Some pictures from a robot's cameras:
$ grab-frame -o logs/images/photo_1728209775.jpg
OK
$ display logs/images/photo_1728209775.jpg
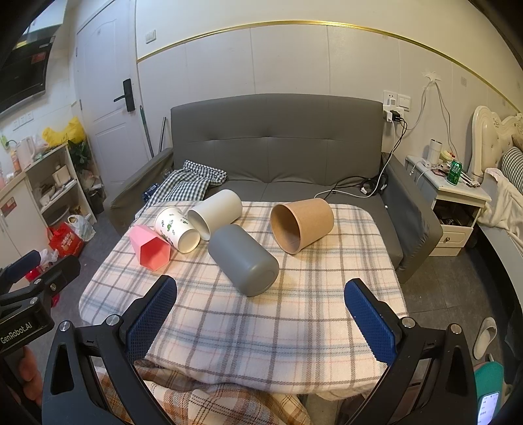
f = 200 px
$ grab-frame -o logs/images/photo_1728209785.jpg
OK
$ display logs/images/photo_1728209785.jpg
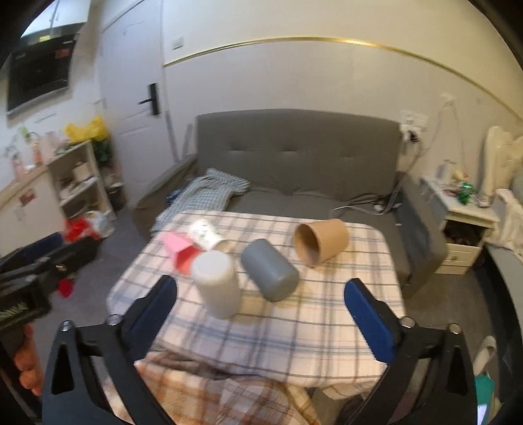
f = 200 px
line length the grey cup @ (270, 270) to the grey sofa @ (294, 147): 80.9 cm
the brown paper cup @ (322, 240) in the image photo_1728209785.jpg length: 11.8 cm
